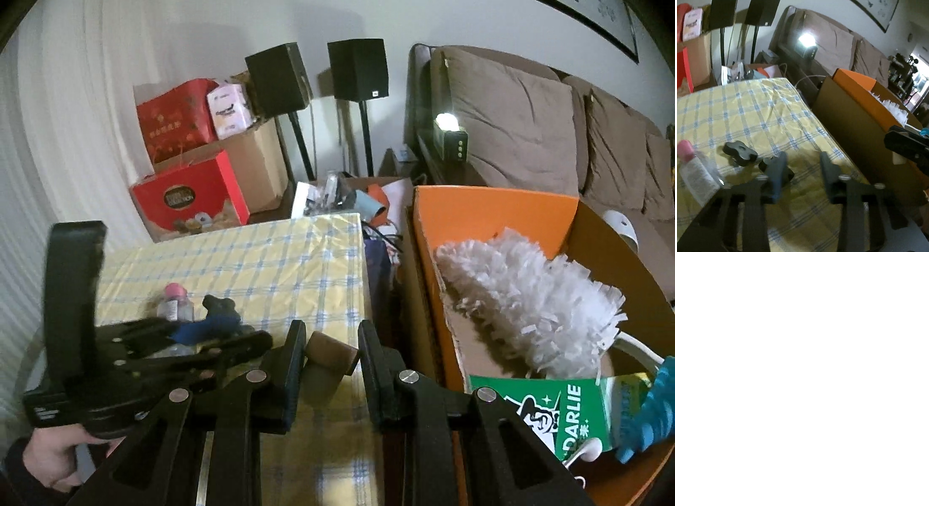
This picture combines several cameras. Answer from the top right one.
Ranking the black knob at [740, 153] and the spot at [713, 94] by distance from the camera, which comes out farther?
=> spot at [713, 94]
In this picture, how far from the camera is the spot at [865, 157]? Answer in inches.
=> 7.6
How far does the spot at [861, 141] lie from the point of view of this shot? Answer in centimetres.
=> 19.7
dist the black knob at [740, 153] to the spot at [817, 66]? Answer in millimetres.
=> 517
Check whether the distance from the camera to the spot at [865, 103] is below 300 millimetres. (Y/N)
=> Y
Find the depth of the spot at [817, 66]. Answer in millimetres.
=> 509
